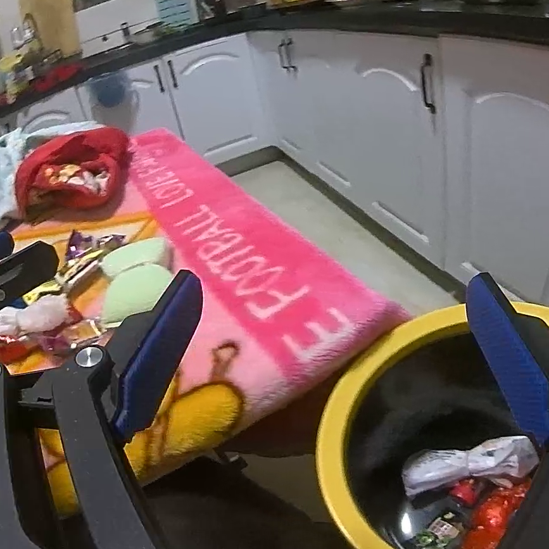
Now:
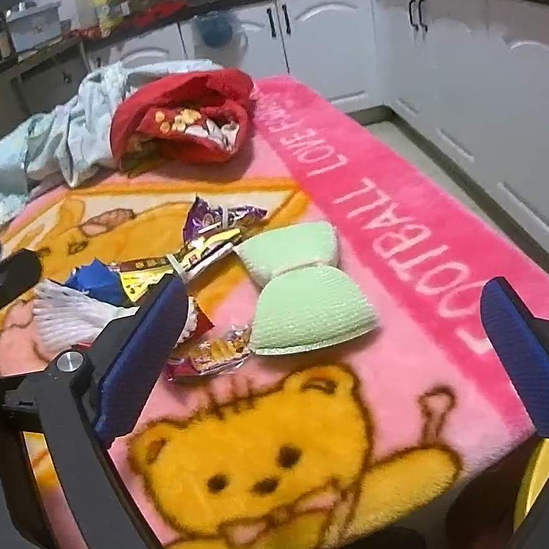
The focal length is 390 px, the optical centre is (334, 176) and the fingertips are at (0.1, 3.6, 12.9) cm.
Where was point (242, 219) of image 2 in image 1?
[107, 243]
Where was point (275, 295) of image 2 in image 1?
[117, 288]
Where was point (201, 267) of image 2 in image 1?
[77, 278]
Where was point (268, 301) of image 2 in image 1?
[113, 292]
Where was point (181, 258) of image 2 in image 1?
[63, 274]
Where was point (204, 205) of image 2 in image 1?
[79, 235]
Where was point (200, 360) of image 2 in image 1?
[71, 338]
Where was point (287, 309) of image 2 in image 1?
[126, 297]
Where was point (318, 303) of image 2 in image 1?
[142, 288]
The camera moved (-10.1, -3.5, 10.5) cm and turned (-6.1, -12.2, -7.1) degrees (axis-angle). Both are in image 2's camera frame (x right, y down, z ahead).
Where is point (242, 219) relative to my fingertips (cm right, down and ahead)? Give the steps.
In image 1: (107, 243)
Lens distortion: too large to triangulate
Depth ≈ 36.8 cm
Right of the camera ≈ -8.9 cm
Down from the camera ≈ 4.2 cm
Offset = (right, down, depth) - fingertips = (-8.9, 4.2, 36.8) - (0.1, 3.6, 12.9) = (-9.0, 0.6, 23.9) cm
Between the fingers? no
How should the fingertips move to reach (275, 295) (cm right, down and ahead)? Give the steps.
In image 1: (117, 288)
Lens distortion: too large to triangulate
Depth ≈ 25.3 cm
Right of the camera ≈ -4.0 cm
Down from the camera ≈ 8.1 cm
Offset = (right, down, depth) - fingertips = (-4.0, 8.1, 25.3) - (0.1, 3.6, 12.9) = (-4.1, 4.5, 12.4) cm
Between the fingers? no
